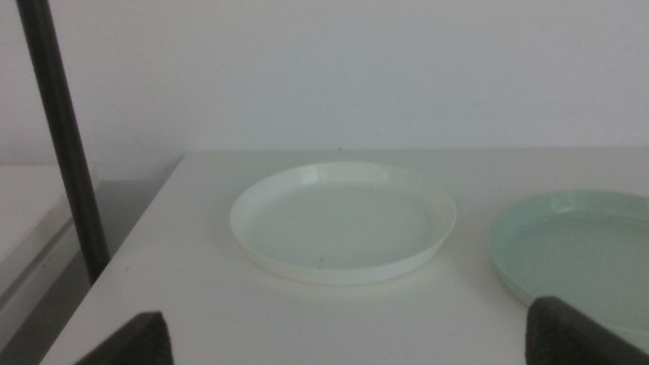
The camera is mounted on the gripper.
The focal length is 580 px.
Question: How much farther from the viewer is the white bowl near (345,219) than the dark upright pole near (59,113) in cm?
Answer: 9.7

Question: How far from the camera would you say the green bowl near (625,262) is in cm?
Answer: 45.0

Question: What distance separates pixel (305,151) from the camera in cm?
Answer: 66.8

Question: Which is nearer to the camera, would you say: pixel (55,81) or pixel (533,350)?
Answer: pixel (533,350)

